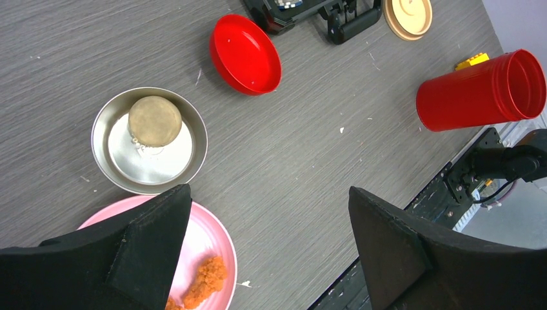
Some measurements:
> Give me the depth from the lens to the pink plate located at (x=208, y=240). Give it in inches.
14.2
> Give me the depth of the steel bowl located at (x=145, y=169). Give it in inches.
13.4
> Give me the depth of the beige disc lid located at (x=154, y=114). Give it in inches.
12.3
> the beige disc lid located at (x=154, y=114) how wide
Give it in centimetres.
5.8
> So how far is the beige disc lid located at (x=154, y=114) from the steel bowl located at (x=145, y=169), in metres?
0.073
